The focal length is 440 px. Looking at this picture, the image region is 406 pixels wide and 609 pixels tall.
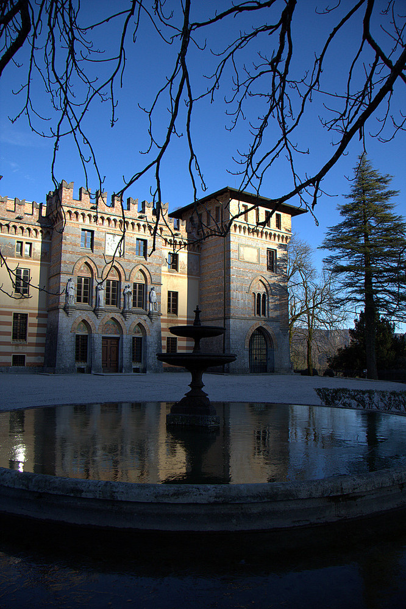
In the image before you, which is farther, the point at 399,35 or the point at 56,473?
the point at 56,473

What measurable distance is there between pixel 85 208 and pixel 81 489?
28.3 m

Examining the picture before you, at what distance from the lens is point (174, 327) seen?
884 cm

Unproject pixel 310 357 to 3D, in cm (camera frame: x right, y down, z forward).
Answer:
(881, 437, 3572)

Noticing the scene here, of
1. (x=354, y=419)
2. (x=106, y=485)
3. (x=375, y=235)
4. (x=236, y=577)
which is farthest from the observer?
(x=375, y=235)

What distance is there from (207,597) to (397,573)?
1418mm

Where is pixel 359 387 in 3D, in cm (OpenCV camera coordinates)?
(797, 421, 2223)

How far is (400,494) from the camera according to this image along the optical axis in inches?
179

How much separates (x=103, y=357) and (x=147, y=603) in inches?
1140

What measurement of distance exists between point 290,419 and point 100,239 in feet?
80.7

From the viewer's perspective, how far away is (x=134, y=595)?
282 centimetres

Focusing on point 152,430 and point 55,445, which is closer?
point 55,445

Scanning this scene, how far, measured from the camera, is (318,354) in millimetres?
71750

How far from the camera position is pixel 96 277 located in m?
30.2

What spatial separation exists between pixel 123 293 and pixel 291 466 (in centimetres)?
2753

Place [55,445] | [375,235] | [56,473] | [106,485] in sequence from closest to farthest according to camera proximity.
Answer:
[106,485]
[56,473]
[55,445]
[375,235]

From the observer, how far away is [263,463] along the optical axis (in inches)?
204

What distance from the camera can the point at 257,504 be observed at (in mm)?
3857

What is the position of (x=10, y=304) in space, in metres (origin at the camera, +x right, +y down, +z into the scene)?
(-12.89, -0.02, 29.12)

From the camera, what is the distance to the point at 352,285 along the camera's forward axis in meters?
30.3

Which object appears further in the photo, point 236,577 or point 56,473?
point 56,473

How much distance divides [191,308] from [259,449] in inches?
1187

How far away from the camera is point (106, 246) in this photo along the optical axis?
102 feet
